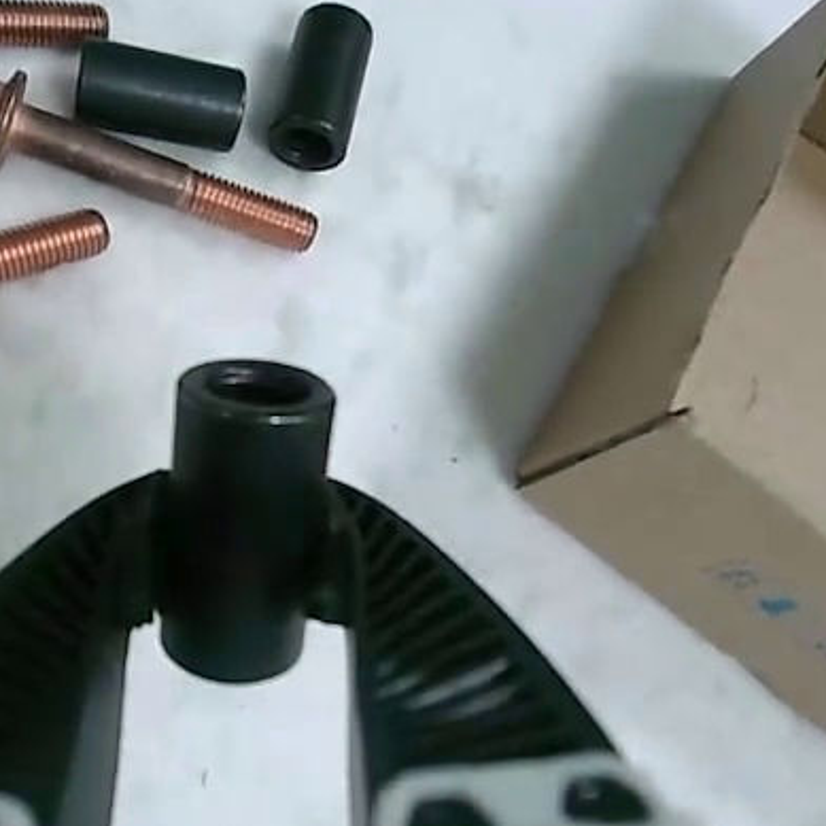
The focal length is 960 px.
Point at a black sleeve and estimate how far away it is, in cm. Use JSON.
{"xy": [251, 489], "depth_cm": 11.4}
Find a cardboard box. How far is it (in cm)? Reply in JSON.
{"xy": [780, 383], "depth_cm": 22.5}
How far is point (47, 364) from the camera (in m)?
0.18
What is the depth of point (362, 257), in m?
0.21
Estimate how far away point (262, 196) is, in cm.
19.8
